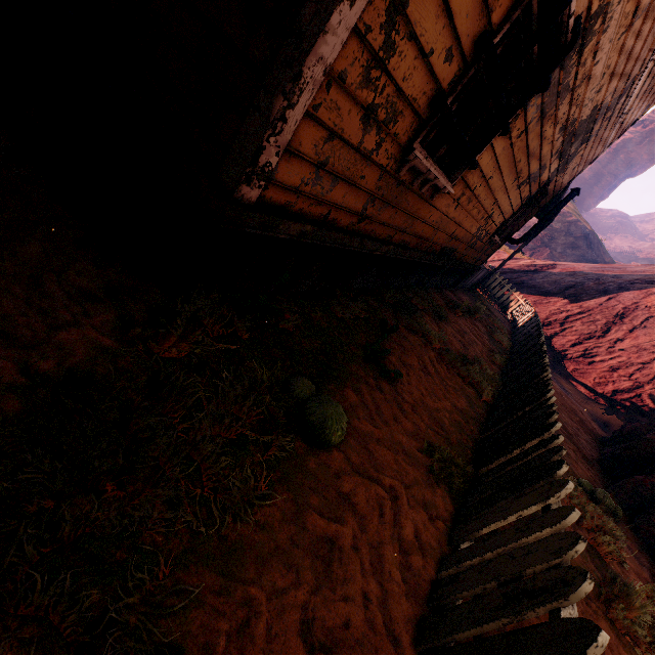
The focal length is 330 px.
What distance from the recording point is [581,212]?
66812 mm

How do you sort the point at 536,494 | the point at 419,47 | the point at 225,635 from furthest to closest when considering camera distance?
the point at 536,494, the point at 419,47, the point at 225,635

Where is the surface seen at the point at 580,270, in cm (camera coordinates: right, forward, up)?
(1467, 1897, 329)

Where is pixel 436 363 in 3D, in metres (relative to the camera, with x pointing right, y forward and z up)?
(1.67, 5.01, -0.56)

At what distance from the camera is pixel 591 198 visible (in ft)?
209

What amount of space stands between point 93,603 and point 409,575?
1.78m

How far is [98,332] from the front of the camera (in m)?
1.97

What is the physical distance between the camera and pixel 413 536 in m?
2.35

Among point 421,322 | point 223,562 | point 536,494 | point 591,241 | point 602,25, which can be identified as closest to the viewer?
point 223,562

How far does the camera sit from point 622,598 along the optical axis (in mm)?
3258

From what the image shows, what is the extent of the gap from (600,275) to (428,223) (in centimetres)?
1845

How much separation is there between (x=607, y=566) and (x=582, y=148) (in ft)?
24.4

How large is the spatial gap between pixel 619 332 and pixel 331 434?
15864 mm

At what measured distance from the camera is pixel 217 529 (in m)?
1.64

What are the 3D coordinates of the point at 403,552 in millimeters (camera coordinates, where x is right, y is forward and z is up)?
(521, 2238, -1535)

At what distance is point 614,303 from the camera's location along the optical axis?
46.9ft

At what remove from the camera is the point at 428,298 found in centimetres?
698

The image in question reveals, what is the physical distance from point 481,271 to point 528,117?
8.54m

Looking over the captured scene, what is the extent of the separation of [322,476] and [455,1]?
2.98m

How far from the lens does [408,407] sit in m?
3.60

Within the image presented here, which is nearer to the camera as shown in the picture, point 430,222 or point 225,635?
point 225,635

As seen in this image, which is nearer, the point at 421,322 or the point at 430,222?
the point at 430,222
